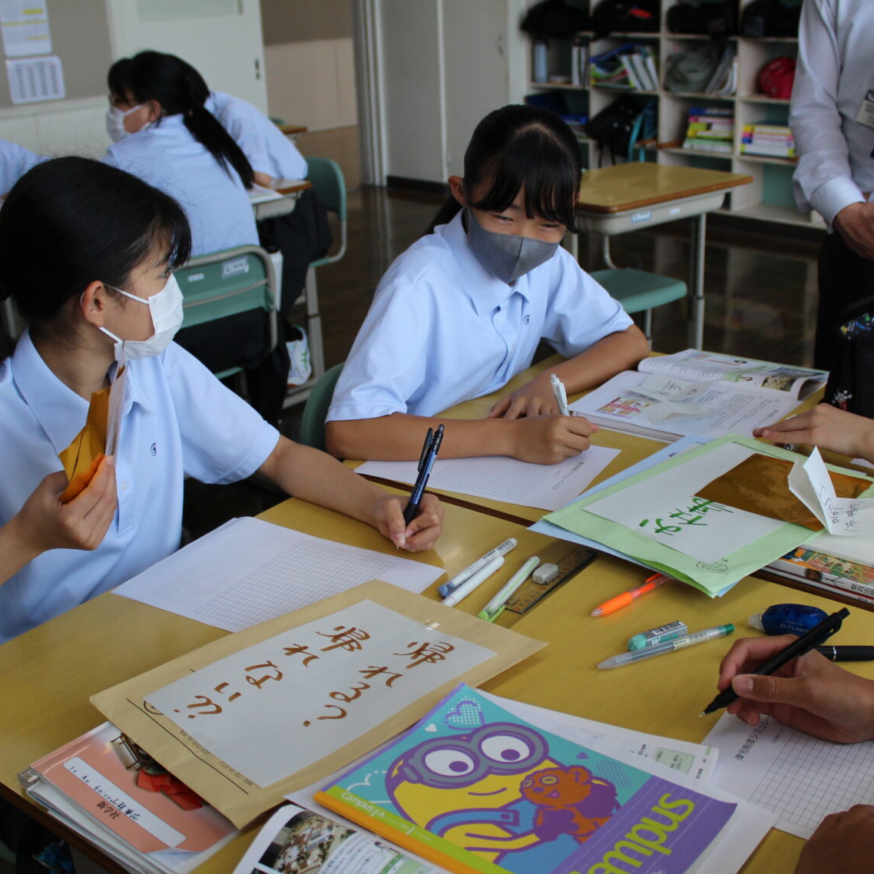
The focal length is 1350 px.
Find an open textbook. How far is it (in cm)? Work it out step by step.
Position in the image: (699, 395)
Edge pixels: (571, 406), (823, 385)
Size in pixels = sqrt((823 - 571)**2 + (406 - 385)**2) = 253 px
Actual size ~ 31.7 cm
Depth = focal length * actual size / size in pixels = 1350 * 31.7 / 253 = 169.2 cm
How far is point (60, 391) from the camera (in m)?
1.34
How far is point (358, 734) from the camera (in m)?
1.01
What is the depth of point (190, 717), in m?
1.03
